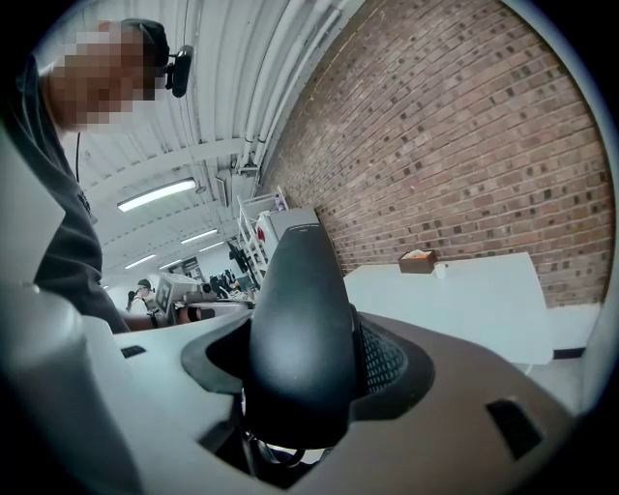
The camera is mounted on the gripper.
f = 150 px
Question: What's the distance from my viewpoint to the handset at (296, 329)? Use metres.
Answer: 0.080 metres

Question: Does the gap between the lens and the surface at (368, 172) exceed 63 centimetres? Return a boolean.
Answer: true

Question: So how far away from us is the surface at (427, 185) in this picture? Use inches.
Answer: 26.2 inches

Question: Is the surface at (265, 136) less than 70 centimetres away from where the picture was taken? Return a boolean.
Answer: false

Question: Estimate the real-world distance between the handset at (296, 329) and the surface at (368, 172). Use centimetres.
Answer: 112.8 centimetres

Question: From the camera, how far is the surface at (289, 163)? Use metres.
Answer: 1.730 metres

